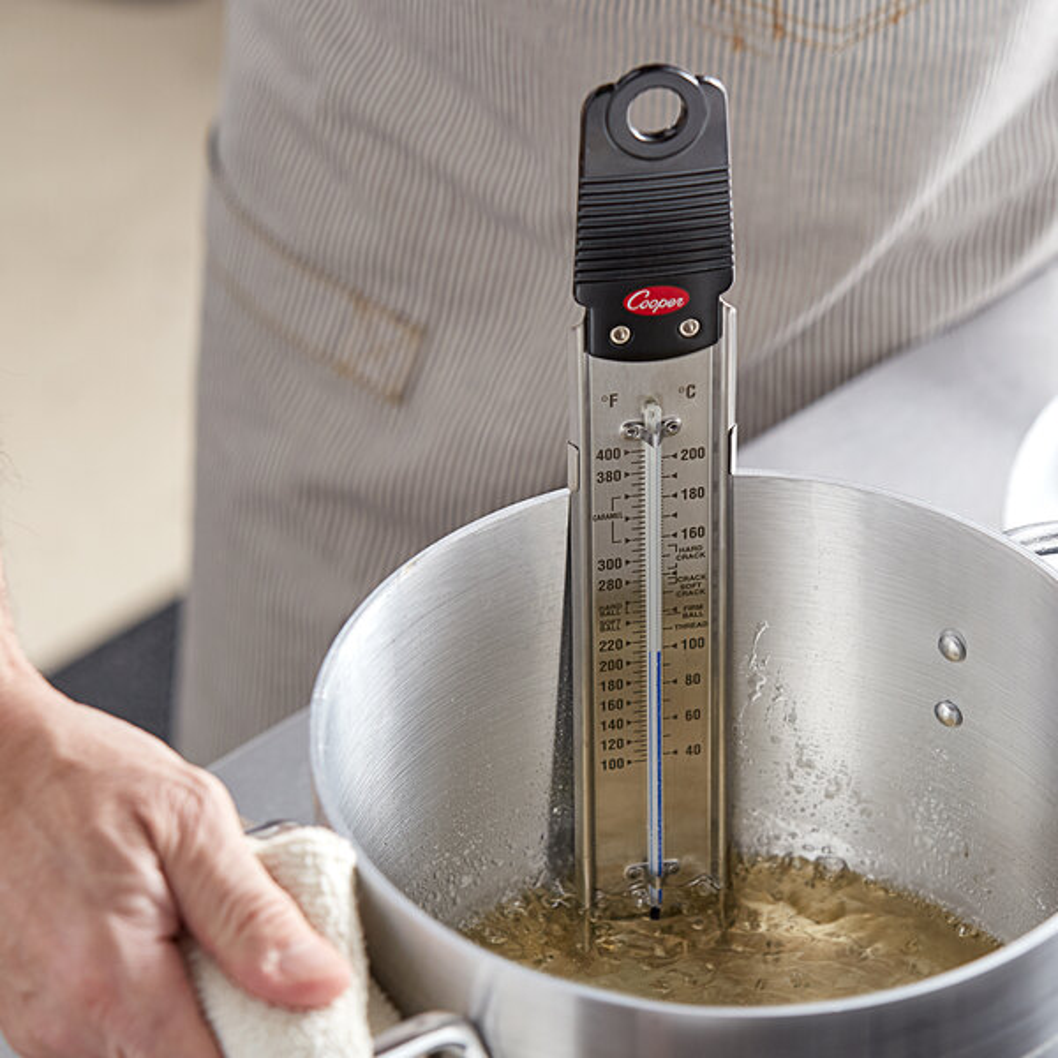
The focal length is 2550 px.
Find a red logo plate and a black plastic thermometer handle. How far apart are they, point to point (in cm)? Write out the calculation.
Red logo plate: at (656, 300), depth ~ 77.1 cm
Black plastic thermometer handle: at (655, 221), depth ~ 75.5 cm
Offset across the image ~ 2.2 cm
Depth offset = 77.1 - 75.5 = 1.6 cm
Straight-line distance = sqrt(offset across the image**2 + depth offset**2) = sqrt(2.2**2 + 1.6**2) = 2.7 cm
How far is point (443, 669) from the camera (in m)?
0.840
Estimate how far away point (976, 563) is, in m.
0.832
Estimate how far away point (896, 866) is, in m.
0.913
